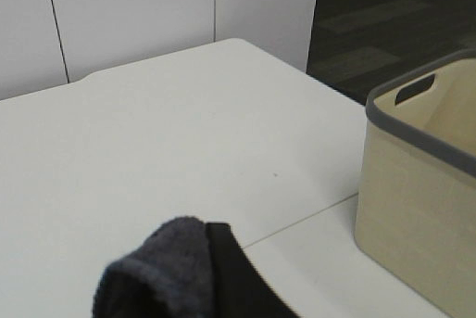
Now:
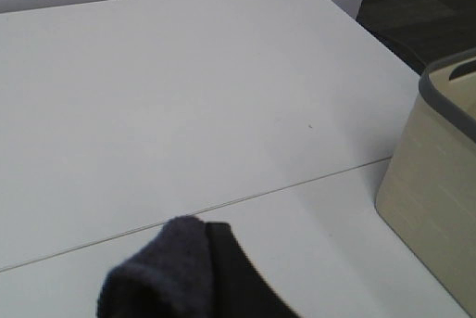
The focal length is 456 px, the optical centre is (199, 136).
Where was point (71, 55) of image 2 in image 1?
[23, 142]
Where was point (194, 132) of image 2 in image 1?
[158, 198]
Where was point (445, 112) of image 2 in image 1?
[398, 130]
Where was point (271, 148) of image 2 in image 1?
[240, 202]
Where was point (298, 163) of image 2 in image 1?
[269, 213]
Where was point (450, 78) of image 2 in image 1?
[396, 102]
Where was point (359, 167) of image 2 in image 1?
[332, 206]
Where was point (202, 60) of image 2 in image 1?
[158, 128]
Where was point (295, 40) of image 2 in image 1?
[248, 96]
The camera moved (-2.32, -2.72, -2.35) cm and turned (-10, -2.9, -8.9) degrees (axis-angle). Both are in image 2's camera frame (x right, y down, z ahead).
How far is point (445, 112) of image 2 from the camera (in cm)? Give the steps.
Match in image 1: (398, 130)
Lens distortion: small
Without the rotation = (398, 130) rotated by (10, 2.9, 8.9) degrees = (433, 83)
Disparity in y = 83 - 112 = -29 px
Pixels from centre = 83 - 136 = -53 px
Depth = (focal length * move down - pixels from centre * move ahead) / disparity = (456 * (-2.72) - (-53) * (-2.35)) / (-29) = (-1240.32 - 124.55) / (-29) = -1364.87 / (-29) = 47.1 cm
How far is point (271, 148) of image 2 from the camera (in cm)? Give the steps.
Match in image 1: (240, 202)
Lens distortion: small
Without the rotation = (240, 202) rotated by (10, 2.9, 8.9) degrees = (258, 130)
Disparity in y = 130 - 148 = -18 px
Pixels from centre = 130 - 136 = -6 px
Depth = (focal length * move down - pixels from centre * move ahead) / disparity = (456 * (-2.72) - (-6) * (-2.35)) / (-18) = (-1240.32 - 14.1) / (-18) = -1254.42 / (-18) = 69.7 cm
